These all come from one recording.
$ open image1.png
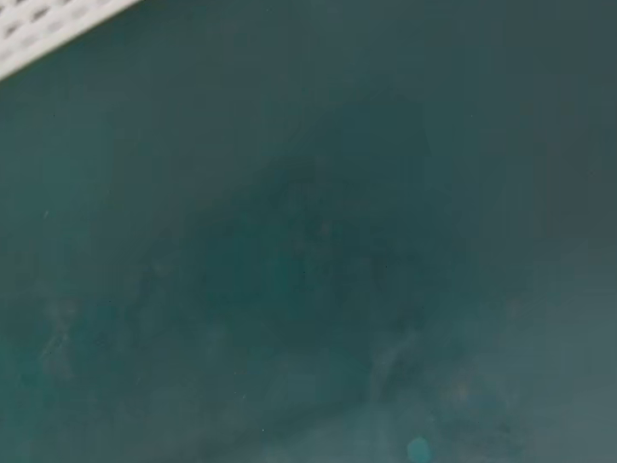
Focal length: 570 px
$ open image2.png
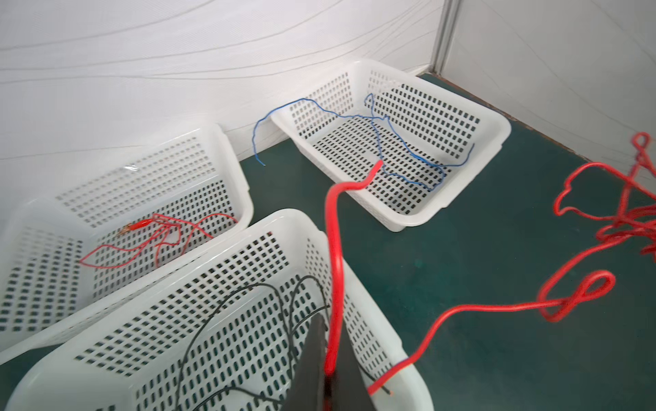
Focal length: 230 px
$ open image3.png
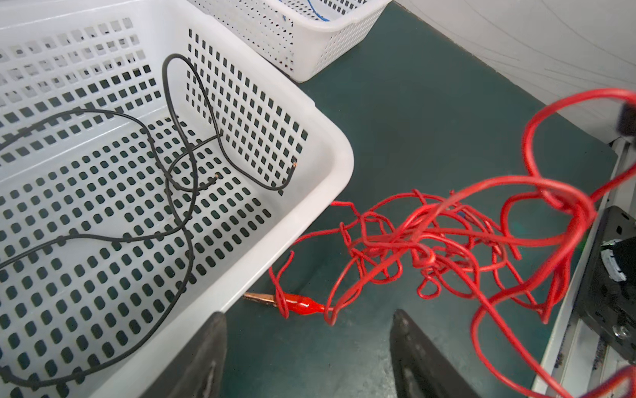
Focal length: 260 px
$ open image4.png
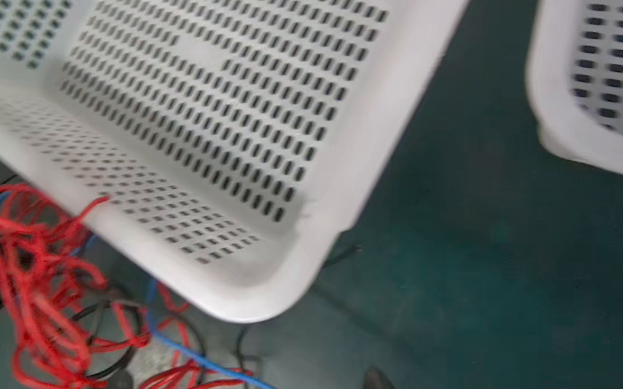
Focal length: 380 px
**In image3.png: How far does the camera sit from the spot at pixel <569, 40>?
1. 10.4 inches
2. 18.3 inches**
2

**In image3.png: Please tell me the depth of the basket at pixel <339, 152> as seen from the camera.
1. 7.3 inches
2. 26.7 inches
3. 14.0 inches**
1

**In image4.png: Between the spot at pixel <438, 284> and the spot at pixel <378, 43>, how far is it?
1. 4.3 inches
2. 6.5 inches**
2

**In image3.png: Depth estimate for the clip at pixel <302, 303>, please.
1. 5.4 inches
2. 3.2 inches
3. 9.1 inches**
3

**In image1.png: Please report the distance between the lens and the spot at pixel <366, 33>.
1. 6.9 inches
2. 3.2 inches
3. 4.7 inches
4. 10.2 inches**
4

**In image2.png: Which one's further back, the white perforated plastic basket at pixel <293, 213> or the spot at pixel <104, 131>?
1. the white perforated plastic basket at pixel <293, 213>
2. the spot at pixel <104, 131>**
2

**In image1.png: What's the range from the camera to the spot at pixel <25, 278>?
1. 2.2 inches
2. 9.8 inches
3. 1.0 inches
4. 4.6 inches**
2

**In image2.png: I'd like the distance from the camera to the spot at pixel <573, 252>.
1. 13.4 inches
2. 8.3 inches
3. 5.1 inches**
1

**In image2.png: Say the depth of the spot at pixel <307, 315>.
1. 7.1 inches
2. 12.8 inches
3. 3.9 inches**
2

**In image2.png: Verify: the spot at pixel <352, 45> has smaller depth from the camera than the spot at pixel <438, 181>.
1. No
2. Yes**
1

